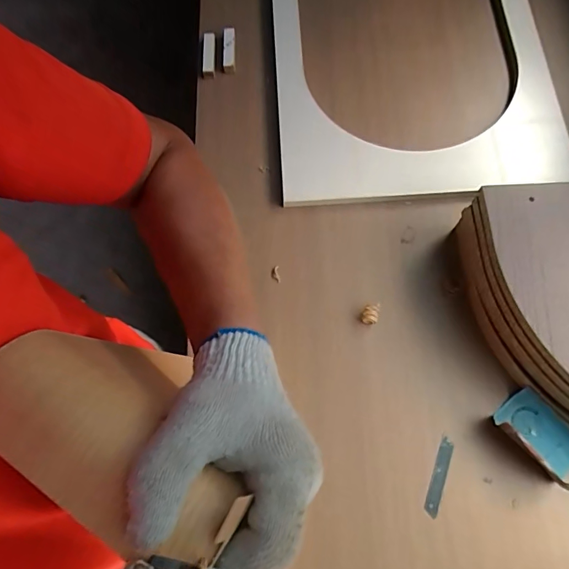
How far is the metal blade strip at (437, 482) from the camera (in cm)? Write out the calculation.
Edge pixels: (448, 437), (428, 515)
True size ≈ 10.7 cm
Apparent size = √((448 − 428)² + (515 − 437)²) = 81 px
Focal length ≈ 430 px
Distance = focal length × true size ÷ apparent size = 430 × 10.7 ÷ 81 = 56.8 cm
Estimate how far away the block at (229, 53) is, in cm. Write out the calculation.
Edge pixels: (228, 27), (228, 73)
True size ≈ 8.5 cm
Apparent size = 73 − 27 = 46 px
Distance = focal length × true size ÷ apparent size = 430 × 8.5 ÷ 46 = 79.5 cm
